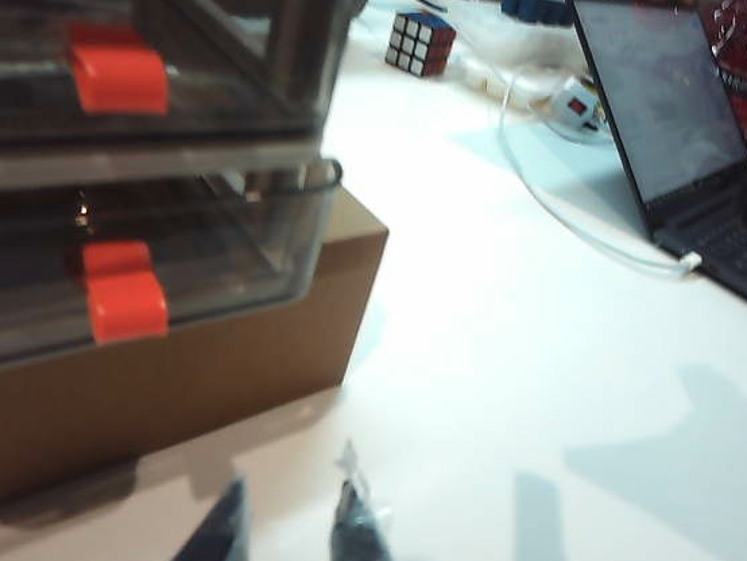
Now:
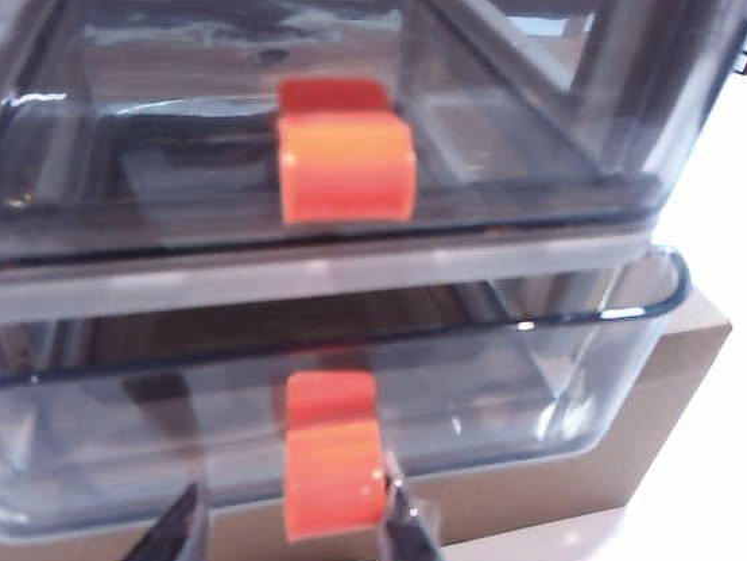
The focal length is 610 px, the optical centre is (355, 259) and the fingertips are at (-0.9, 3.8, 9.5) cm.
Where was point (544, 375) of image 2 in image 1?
[267, 260]
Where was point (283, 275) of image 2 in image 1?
[76, 165]
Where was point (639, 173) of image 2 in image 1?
[307, 109]
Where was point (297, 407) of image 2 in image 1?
[92, 266]
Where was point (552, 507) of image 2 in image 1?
[286, 387]
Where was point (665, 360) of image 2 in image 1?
[349, 258]
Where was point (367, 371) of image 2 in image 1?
[141, 243]
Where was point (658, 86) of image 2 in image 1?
[311, 58]
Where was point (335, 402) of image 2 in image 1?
[120, 262]
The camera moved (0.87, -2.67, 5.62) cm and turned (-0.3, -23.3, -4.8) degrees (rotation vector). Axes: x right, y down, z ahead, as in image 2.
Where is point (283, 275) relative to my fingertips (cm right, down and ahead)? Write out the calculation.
Match in image 1: (76, 165)
Lens distortion: small
With the camera's turn undone = (76, 165) rotated by (0.3, 23.3, 4.8) degrees = (349, 159)
Shift in y = 159 - 275 = -116 px
Pixels from centre = 159 - 259 = -100 px
Depth = (focal length × move down - pixels from centre × move ahead) / shift = (610 × (-2.67) - (-100) × 5.62) / (-116) = (-1628.7 - (-562)) / (-116) = -1066.7 / (-116) = 9.2 cm
Right of the camera = (x - centre x) × depth / focal length = (283 - 355) × 9.2 / 610 = -1.1 cm
Down from the camera = (y - centre y) × depth / focal length = (275 - 259) × 9.2 / 610 = 0.2 cm
From the fingertips = (right, down, depth) - fingertips = (-1.1, 0.2, 9.2) - (-0.9, 3.8, 9.5) = (-0.2, -3.6, -0.3) cm
Is that point where the fingertips would close? no
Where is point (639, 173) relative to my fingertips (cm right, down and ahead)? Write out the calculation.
Match in image 1: (307, 109)
Lens distortion: small
With the camera's turn undone = (307, 109) rotated by (0.3, 23.3, 4.8) degrees = (577, 104)
Shift in y = 104 - 173 = -69 px
Pixels from centre = 104 - 259 = -155 px
Depth = (focal length × move down - pixels from centre × move ahead) / shift = (610 × (-2.67) - (-155) × 5.62) / (-69) = (-1628.7 - (-871.1)) / (-69) = -757.6 / (-69) = 11.0 cm
Right of the camera = (x - centre x) × depth / focal length = (639 - 355) × 11.0 / 610 = 5.1 cm
Down from the camera = (y - centre y) × depth / focal length = (173 - 259) × 11.0 / 610 = -1.6 cm
From the fingertips = (right, down, depth) - fingertips = (5.1, -1.6, 11.0) - (-0.9, 3.8, 9.5) = (6.0, -5.4, 1.5) cm
Is that point where the fingertips would close? no
